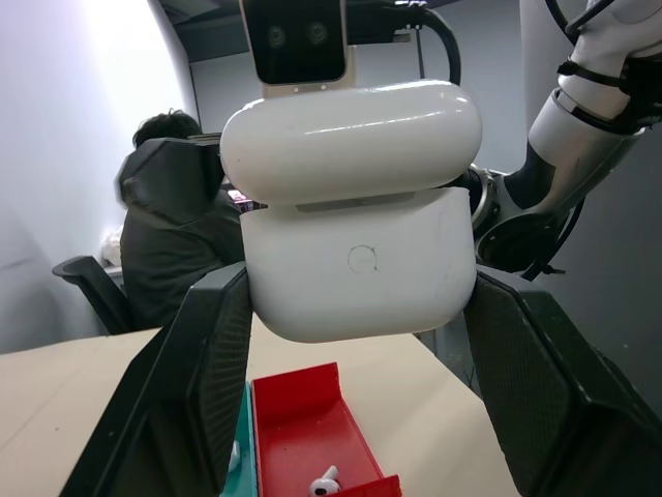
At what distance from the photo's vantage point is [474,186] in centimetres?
34.1

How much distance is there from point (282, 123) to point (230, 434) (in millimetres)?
58

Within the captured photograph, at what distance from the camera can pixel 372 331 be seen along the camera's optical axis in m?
0.09

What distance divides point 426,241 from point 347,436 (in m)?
0.31

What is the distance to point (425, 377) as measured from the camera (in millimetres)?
457

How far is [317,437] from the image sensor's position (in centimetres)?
35.5

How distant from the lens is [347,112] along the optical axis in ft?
0.26

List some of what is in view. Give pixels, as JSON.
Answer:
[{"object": "person", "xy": [177, 237]}]

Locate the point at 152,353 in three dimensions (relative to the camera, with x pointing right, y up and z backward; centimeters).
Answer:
(-2.8, -1.6, -6.7)

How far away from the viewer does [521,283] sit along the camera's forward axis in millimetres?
81

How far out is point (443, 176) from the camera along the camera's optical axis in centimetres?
8.3

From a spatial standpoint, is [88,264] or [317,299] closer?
[317,299]

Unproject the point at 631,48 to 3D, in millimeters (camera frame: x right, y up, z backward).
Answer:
(183, 124, -247)

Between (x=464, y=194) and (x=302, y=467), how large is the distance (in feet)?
0.97

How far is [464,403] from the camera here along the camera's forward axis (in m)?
0.40

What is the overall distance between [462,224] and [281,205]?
4.0 centimetres
